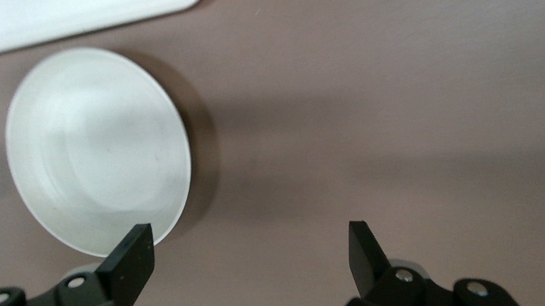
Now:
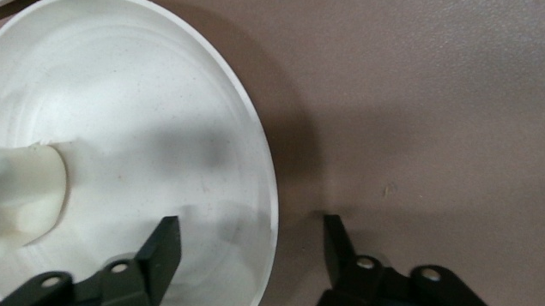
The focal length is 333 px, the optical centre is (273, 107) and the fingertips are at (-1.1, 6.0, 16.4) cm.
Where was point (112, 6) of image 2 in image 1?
[97, 57]
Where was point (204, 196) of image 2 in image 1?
[156, 163]
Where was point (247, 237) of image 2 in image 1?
[178, 184]
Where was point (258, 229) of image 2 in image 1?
[183, 180]
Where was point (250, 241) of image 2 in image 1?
[179, 186]
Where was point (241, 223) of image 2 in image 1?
[176, 177]
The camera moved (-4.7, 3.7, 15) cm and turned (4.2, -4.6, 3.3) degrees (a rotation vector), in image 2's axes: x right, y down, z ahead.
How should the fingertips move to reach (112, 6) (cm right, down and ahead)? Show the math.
Same point in image 1: (97, 57)
Lens distortion: small
Without the rotation = (97, 57) rotated by (-4.2, 4.6, -3.3) degrees = (129, 92)
Parallax in y = 92 - 6 = 86 px
Pixels from centre = 92 - 107 = -15 px
Depth = (focal length · move down - pixels from centre · move ahead) / parallax = (333 · 3.7 - (-15) · 15) / 86 = (1232.1 - (-225)) / 86 = 1457.1 / 86 = 16.9 cm
Right of the camera = (x - centre x) · depth / focal length = (112 - 273) · 16.9 / 333 = -8.2 cm
Down from the camera = (y - centre y) · depth / focal length = (6 - 107) · 16.9 / 333 = -5.1 cm
Offset = (right, down, depth) - fingertips = (-8.2, -5.1, 16.9) - (-1.1, 6.0, 16.4) = (-7.1, -11.1, 0.5) cm
Between the fingers? no
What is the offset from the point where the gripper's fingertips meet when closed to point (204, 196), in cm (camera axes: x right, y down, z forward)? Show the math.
Same point in image 1: (156, 163)
Lens distortion: small
Without the rotation = (156, 163) rotated by (-4.2, 4.6, -3.3) degrees = (188, 193)
Parallax in x = 188 - 204 = -16 px
Pixels from centre = 188 - 273 = -85 px
Depth = (focal length · move right - pixels from centre · move ahead) / parallax = (333 · (-4.7) - (-85) · 15) / (-16) = (-1565.1 - (-1275)) / (-16) = -290.1 / (-16) = 18.1 cm
Right of the camera = (x - centre x) · depth / focal length = (204 - 273) · 18.1 / 333 = -3.8 cm
Down from the camera = (y - centre y) · depth / focal length = (196 - 107) · 18.1 / 333 = 4.8 cm
Offset = (right, down, depth) - fingertips = (-3.8, 4.8, 18.1) - (-1.1, 6.0, 16.4) = (-2.7, -1.2, 1.7) cm
Between the fingers? no
